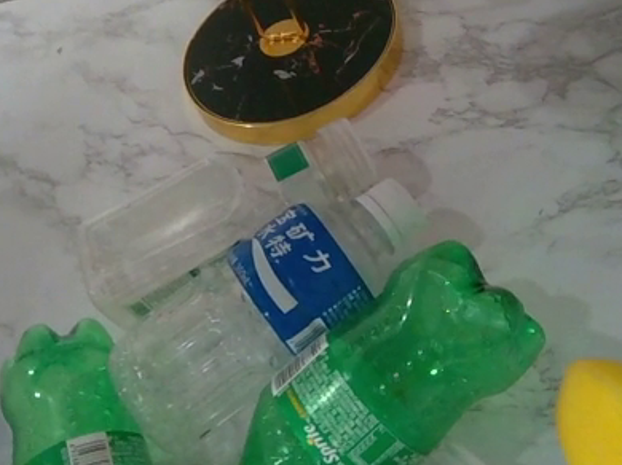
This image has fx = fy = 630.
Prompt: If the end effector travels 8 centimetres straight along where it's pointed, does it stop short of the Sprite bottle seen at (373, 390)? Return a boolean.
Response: True

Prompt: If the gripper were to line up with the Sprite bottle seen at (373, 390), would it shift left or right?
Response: right

